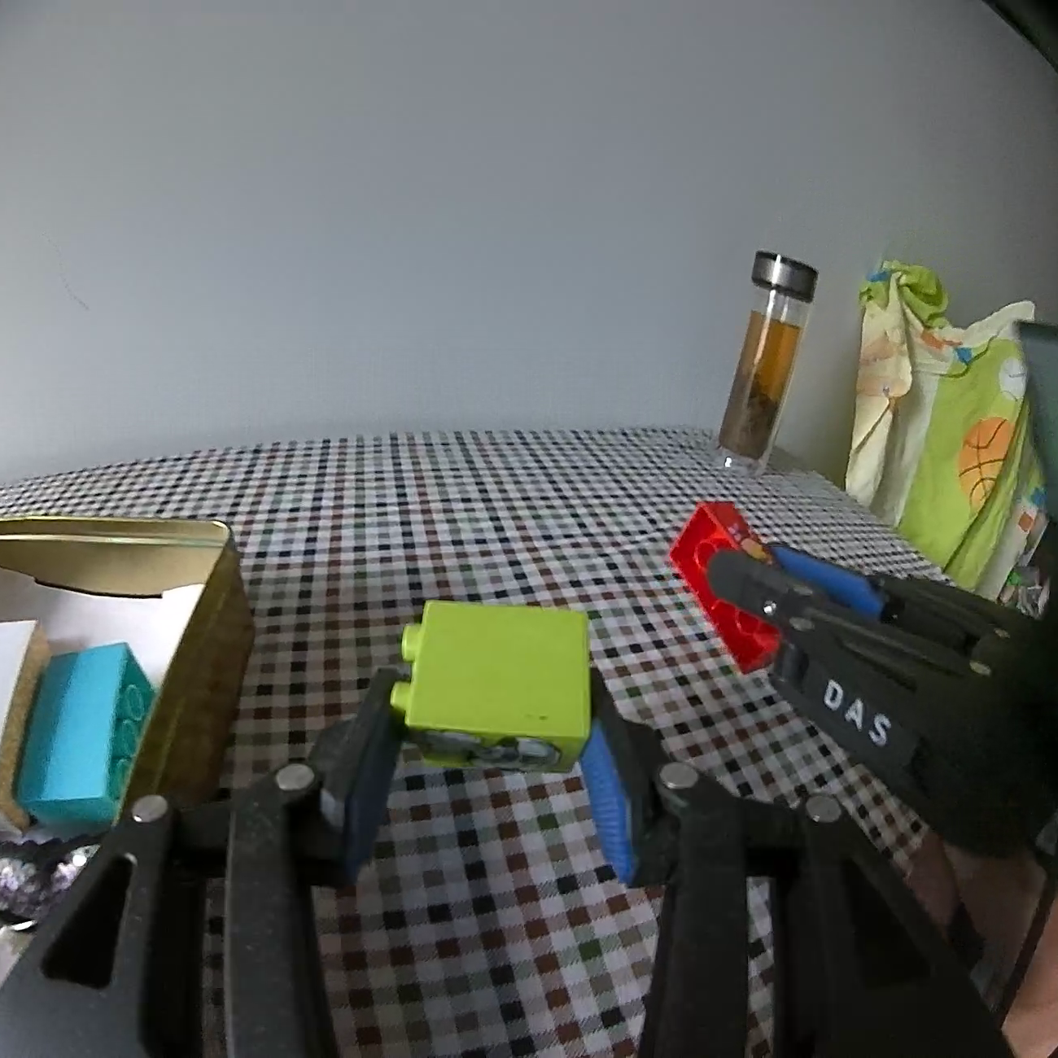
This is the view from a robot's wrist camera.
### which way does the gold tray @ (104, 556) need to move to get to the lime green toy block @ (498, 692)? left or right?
Right

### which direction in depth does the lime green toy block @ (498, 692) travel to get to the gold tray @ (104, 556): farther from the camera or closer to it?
Farther

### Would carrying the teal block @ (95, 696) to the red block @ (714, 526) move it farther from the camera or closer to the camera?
Farther

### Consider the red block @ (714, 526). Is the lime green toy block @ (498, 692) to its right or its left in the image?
Left

